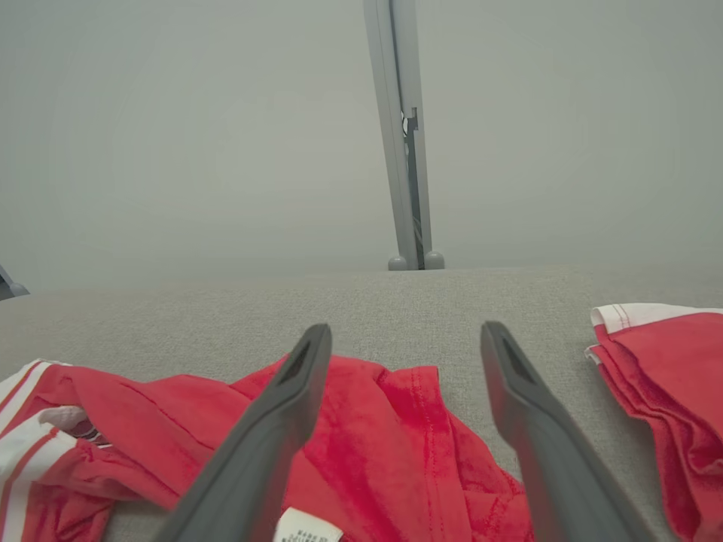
the spot at pixel (329,306) z distance from camera: 38.8 cm
nearer item, the spot at pixel (13,202) vs the spot at pixel (361,482): the spot at pixel (361,482)
Distance (the spot at pixel (32,198), the spot at pixel (329,306)): 83.0 cm
the spot at pixel (247,25)/the spot at pixel (549,442) closer to camera: the spot at pixel (549,442)
depth to the spot at pixel (32,198): 85.2 cm
sensor-to-spot at pixel (453,404) distance: 24.1 cm
the spot at pixel (247,25) / the spot at pixel (361,482) distance: 66.6 cm
